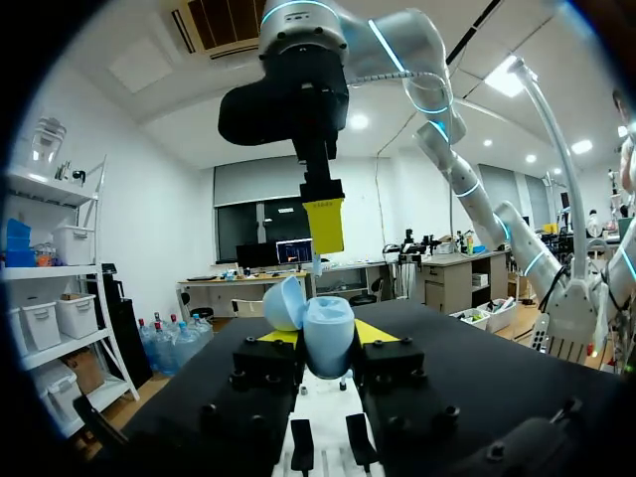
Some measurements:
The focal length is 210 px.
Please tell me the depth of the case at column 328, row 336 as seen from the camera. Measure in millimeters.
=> Roughly 91 mm.
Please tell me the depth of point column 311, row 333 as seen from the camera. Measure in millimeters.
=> Roughly 93 mm.
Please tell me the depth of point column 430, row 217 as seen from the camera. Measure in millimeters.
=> Roughly 3012 mm.
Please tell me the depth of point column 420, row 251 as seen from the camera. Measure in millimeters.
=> Roughly 2011 mm.
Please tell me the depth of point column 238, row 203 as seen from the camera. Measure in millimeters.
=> Roughly 3033 mm.
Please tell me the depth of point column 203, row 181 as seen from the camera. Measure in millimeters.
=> Roughly 2929 mm.
